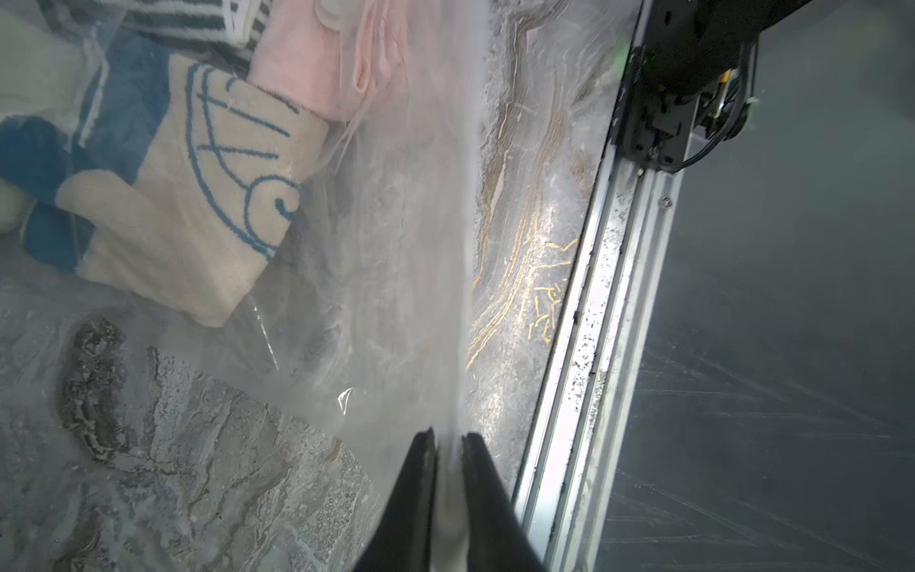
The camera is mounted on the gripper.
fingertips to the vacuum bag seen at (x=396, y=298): 212 mm
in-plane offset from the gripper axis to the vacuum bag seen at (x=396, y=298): left 51 mm, down 68 mm
